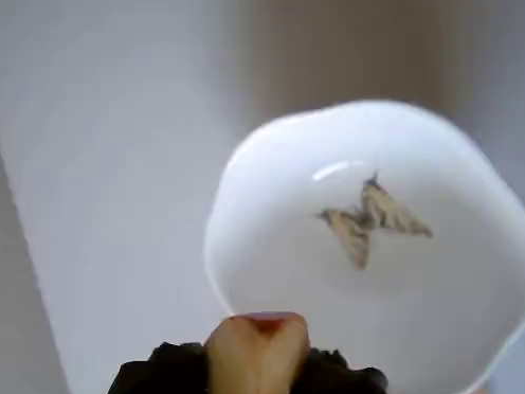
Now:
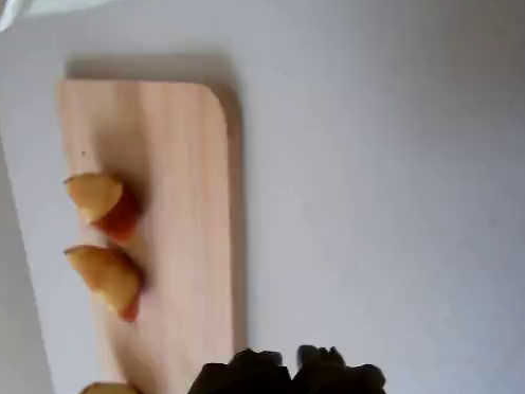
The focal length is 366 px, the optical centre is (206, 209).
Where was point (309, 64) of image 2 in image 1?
out of view
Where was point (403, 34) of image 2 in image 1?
out of view
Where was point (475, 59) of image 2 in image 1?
out of view
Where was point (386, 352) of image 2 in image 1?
out of view
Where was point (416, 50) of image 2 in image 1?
out of view
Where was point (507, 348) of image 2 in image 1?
out of view
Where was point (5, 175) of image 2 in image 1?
[98, 369]
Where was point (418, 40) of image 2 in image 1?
out of view
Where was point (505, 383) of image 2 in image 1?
out of view
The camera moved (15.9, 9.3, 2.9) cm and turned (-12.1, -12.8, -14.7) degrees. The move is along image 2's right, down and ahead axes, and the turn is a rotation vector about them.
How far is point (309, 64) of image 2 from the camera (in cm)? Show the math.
In image 1: out of view, so can't triangulate
Depth ≈ 11.4 cm
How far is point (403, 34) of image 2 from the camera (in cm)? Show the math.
In image 1: out of view, so can't triangulate
Depth ≈ 9.4 cm
